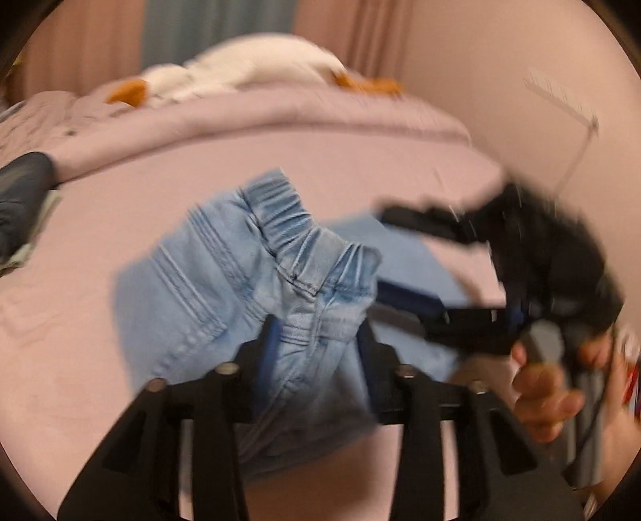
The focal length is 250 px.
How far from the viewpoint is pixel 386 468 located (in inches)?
4.42

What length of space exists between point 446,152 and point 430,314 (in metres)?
0.579

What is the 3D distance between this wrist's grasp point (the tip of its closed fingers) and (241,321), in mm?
59

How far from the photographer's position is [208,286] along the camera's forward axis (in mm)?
160

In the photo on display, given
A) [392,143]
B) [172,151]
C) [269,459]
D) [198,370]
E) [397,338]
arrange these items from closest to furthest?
1. [269,459]
2. [198,370]
3. [397,338]
4. [172,151]
5. [392,143]

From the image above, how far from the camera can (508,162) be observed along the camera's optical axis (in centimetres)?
84.8

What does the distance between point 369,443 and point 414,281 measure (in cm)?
15.0

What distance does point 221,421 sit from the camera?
5.1 cm

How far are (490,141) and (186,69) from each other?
130.7 centimetres

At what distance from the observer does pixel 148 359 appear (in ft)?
0.440

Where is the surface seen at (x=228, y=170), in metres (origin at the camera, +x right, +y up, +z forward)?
(-0.135, 0.133, 0.327)

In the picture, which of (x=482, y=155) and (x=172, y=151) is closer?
(x=172, y=151)

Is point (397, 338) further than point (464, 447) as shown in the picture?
Yes

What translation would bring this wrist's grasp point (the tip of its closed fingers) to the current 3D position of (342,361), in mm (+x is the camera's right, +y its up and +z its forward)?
(14, -30, 20)

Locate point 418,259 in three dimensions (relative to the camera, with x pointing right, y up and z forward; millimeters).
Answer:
(102, 2, 245)

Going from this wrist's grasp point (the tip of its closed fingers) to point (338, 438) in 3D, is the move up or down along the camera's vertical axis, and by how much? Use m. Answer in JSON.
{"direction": "down", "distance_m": 0.076}

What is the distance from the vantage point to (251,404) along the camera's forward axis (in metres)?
0.065

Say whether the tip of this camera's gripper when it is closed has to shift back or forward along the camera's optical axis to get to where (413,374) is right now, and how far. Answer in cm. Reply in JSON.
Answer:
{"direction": "back", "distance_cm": 5.7}

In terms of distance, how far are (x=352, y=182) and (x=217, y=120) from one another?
293 mm

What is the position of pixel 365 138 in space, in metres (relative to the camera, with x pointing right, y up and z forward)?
(0.101, 0.277, 0.497)

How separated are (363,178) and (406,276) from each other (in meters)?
0.193

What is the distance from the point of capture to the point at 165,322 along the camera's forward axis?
0.153 meters

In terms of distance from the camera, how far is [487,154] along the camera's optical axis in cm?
93.5

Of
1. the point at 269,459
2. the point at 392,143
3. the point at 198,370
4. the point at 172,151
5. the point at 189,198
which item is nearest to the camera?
the point at 269,459

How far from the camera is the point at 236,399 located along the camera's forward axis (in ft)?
0.216

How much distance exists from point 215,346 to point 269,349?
0.078 m
